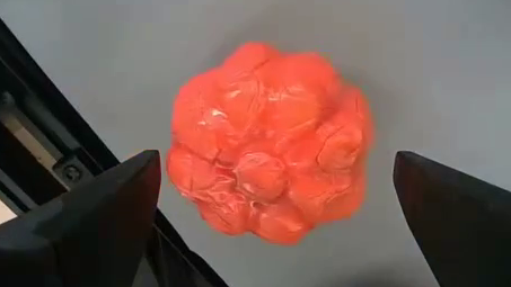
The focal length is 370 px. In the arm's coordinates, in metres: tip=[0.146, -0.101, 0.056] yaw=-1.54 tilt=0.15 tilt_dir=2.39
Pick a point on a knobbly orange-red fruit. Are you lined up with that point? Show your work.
Knobbly orange-red fruit: pixel (270, 144)
Going straight down, the gripper lands at: (280, 156)
Offset right in the image: about -0.003 m
Offset up in the image: about 0.003 m
Image right, in the arm's axes = (cos(yaw), sin(yaw)) = (cos(-1.54), sin(-1.54)) = (0.031, -1.000)
Image up, in the arm's axes = (-sin(yaw), cos(yaw)) = (1.000, 0.031)
Move = offset right * image right + offset up * image up = -0.003 * (0.031, -1.000) + 0.003 * (1.000, 0.031) = (0.003, 0.003) m
Target = tip + move = (0.146, -0.101) + (0.003, 0.003) = (0.149, -0.098) m
Distance to move = sqrt(0.003^2 + 0.003^2) = 0.004 m
Lined up (within 0.02 m)? 0.004 < 0.02, so yes
